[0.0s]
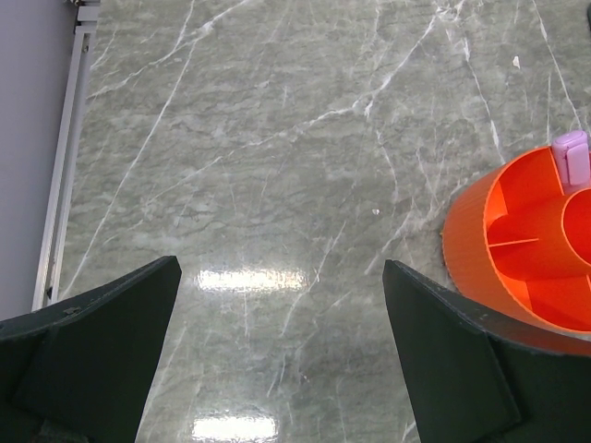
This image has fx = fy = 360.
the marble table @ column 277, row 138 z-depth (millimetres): 398
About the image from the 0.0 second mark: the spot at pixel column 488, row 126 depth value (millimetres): 402
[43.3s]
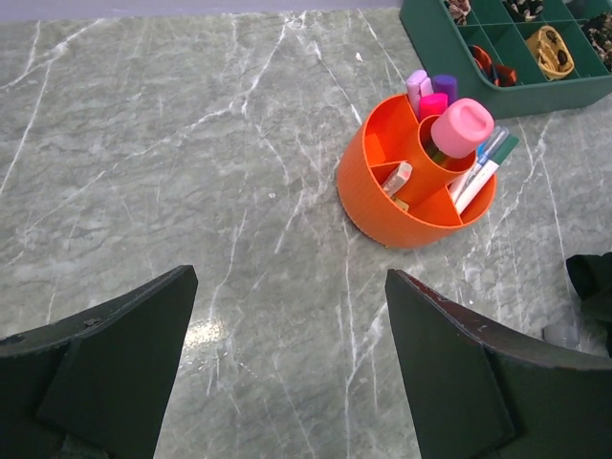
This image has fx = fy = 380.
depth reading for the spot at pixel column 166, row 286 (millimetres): 119
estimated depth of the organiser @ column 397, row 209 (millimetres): 328
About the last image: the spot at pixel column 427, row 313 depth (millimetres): 101
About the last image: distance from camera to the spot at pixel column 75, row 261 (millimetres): 350
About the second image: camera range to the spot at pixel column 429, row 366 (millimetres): 100
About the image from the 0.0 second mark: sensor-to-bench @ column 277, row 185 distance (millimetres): 386
